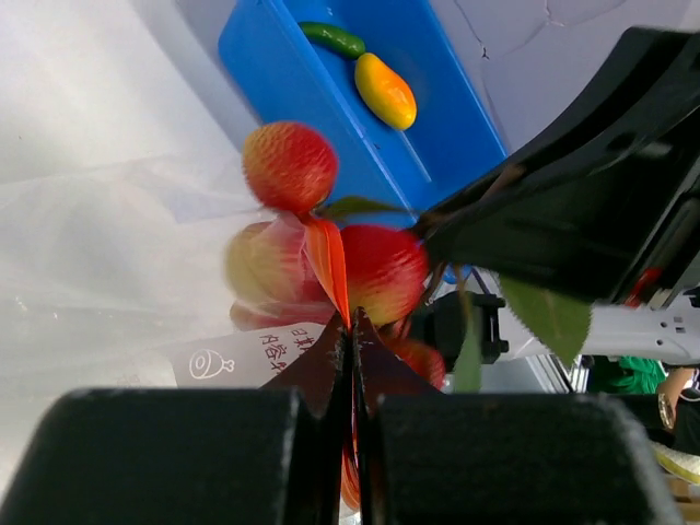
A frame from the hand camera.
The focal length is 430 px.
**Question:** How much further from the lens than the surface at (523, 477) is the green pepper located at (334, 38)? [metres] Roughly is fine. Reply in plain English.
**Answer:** 0.56 m, approximately.

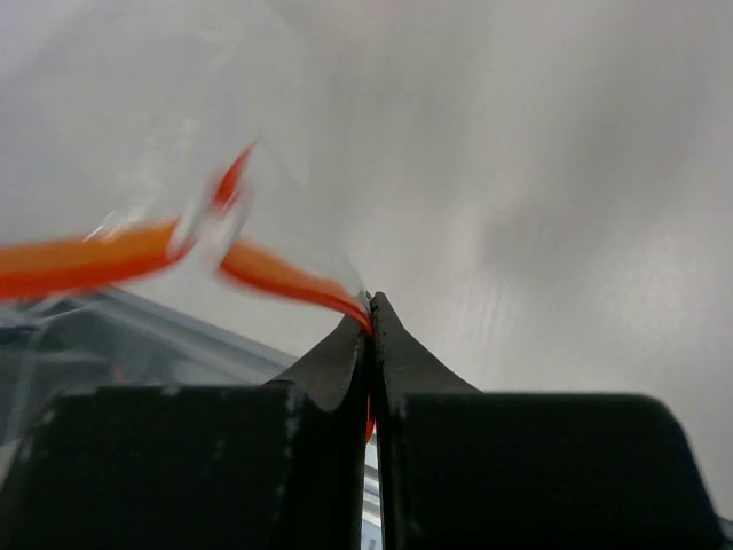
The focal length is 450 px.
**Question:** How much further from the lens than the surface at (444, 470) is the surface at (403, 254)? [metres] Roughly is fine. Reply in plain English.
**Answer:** 0.29 m, approximately.

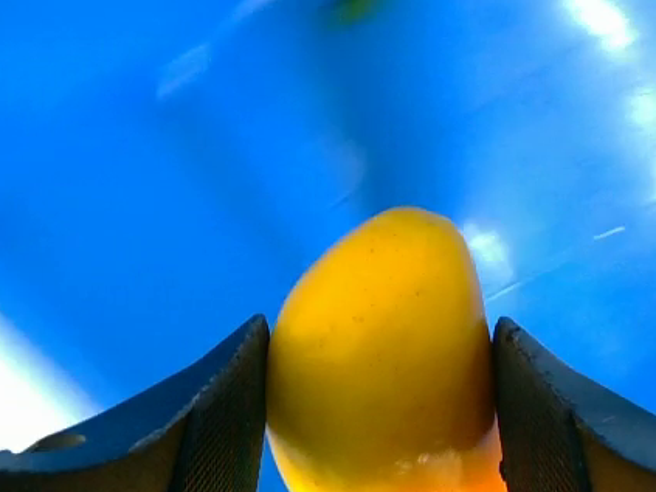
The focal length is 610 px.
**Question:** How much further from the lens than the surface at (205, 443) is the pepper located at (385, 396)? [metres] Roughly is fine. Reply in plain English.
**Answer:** 0.03 m, approximately.

